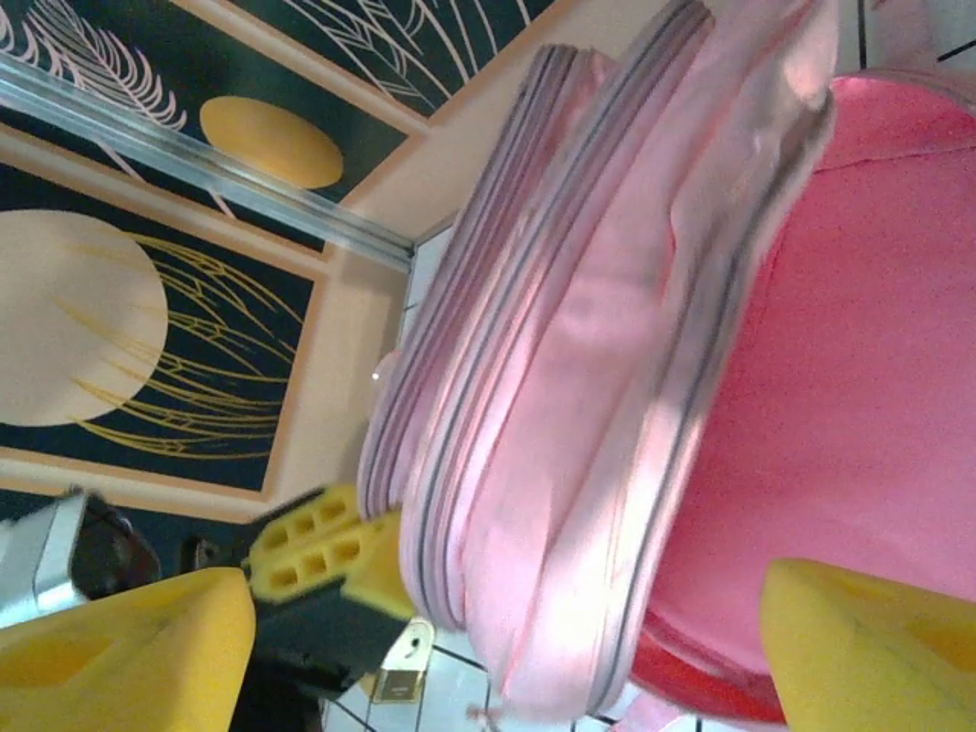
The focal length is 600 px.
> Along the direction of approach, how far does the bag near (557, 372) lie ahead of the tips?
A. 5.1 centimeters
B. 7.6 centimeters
B.
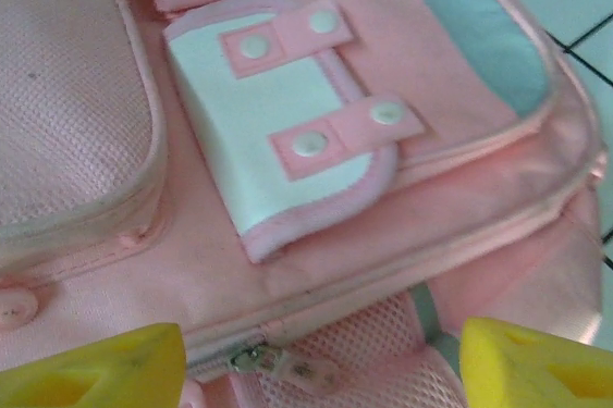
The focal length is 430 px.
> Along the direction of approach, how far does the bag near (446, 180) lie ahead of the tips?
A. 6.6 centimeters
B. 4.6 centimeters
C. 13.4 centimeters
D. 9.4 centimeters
D.
